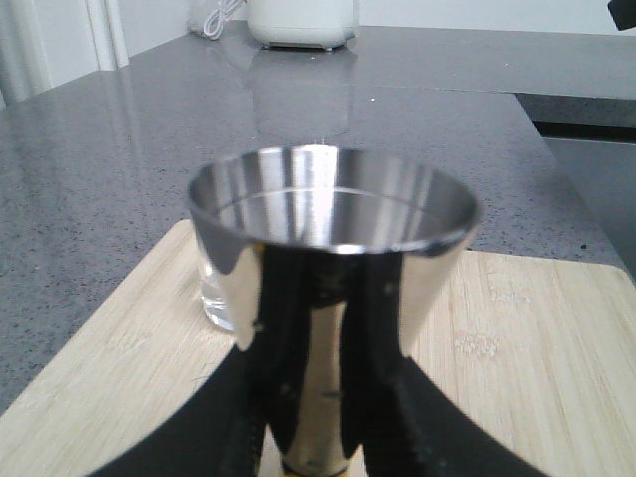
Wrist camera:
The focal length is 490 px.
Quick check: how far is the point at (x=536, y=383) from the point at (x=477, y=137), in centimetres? 37.2
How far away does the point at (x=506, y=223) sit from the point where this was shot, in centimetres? 37.5
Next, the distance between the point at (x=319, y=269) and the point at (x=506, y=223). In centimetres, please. 34.5
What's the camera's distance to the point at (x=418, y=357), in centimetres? 22.9
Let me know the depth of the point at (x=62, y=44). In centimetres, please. 68.6
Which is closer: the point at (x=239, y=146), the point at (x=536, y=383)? point at (x=536, y=383)
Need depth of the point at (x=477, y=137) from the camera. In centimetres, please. 53.6
